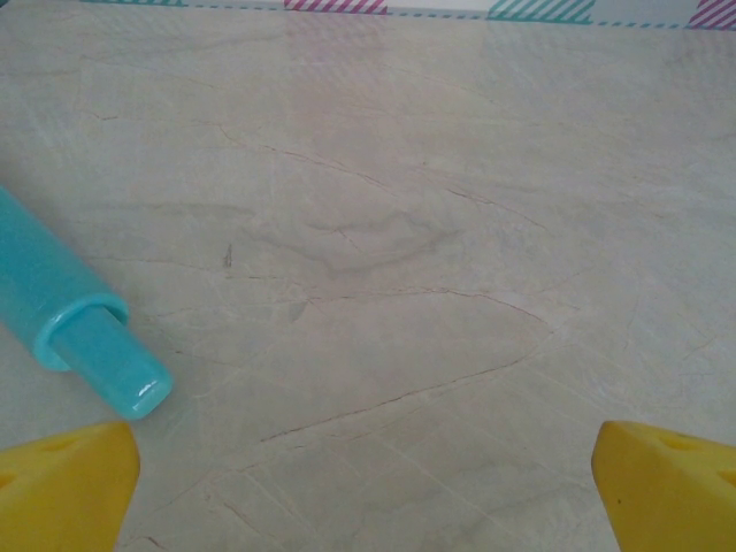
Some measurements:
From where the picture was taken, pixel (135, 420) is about 15.2 centimeters away.
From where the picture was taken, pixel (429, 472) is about 14.6 centimeters away.
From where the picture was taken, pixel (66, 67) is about 29.6 centimeters away.
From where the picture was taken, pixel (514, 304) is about 18.8 centimeters away.
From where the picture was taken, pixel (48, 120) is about 25.8 centimeters away.
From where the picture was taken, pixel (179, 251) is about 20.0 centimeters away.
